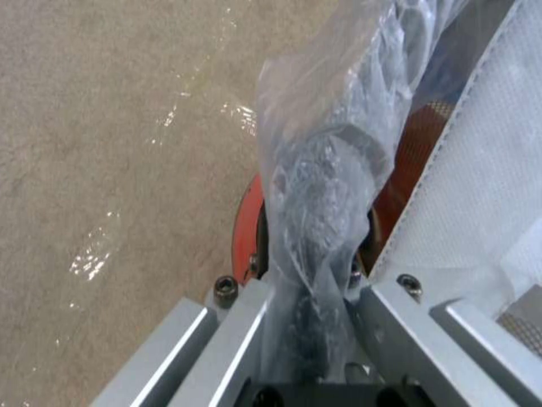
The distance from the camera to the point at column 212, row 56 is 51 centimetres.
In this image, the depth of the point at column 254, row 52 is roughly 54 centimetres.
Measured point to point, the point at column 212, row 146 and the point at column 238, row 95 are 10 centimetres apart.
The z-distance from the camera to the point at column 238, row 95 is 50 centimetres.
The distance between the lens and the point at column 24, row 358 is 32 centimetres.
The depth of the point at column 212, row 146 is 46 centimetres.
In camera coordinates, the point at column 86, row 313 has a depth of 35 centimetres.
